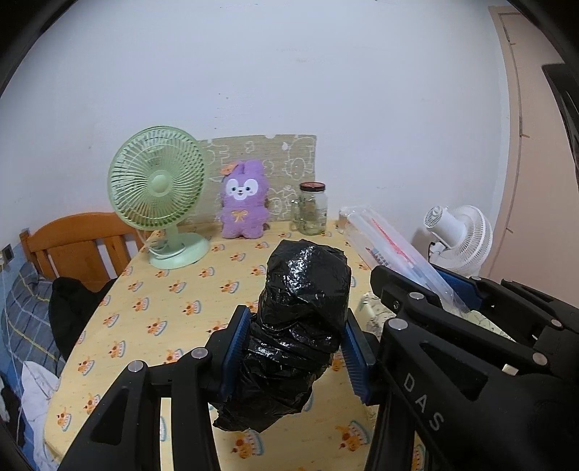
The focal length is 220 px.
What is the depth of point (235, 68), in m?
0.46
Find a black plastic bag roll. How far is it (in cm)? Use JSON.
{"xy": [296, 329], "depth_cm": 8.7}
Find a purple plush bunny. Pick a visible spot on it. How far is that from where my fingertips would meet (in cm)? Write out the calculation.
Where the fingertips would meet: pixel (291, 311), depth ≈ 13.1 cm
Purple plush bunny: pixel (244, 215), depth ≈ 57.7 cm
Forward = object depth − fingertip depth = 57.7 − 13.1 = 44.6 cm
Right of the fingertips ≈ -12.6 cm
Down from the fingertips ≈ -13.6 cm
Distance = √(forward² + right² + down²) = √(44.6² + (-12.6)² + (-13.6)²) = 48.3 cm
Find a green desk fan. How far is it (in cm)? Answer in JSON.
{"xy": [155, 174], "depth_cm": 34.0}
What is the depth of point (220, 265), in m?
0.49
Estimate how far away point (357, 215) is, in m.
0.14
